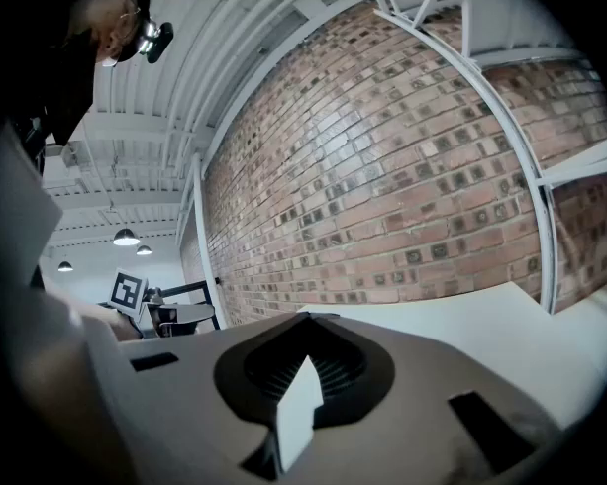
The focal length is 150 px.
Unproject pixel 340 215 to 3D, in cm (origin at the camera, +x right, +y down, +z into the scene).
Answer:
(14.1, -10.5, 56.1)

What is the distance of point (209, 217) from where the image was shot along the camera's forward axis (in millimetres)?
1689

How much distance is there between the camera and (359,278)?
21.09 inches

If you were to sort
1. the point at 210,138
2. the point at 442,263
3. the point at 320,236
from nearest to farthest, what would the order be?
1. the point at 442,263
2. the point at 320,236
3. the point at 210,138

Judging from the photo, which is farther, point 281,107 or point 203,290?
point 203,290

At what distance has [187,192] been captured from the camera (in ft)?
7.15

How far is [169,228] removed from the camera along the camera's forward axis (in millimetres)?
2937

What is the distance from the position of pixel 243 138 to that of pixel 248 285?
1.18m

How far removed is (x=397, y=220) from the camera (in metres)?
0.43

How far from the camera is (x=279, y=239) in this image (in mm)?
811

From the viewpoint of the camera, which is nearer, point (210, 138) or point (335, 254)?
point (335, 254)

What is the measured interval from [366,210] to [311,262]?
13.31 inches

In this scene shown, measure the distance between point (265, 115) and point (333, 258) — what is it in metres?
1.00

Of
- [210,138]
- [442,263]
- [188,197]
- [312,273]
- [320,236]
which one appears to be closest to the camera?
[442,263]

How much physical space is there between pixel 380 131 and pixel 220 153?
5.209ft

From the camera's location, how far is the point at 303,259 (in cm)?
71.3

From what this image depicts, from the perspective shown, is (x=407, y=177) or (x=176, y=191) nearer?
(x=407, y=177)

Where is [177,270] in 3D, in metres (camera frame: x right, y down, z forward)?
(-3.162, 0.724, 3.126)

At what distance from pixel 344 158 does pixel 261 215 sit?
1.924 ft

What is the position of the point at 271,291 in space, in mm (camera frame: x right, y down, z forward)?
(-204, 315, 928)

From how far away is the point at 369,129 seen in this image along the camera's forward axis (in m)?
0.43

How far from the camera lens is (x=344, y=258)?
1.871 feet

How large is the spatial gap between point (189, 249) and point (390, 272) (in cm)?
345.2
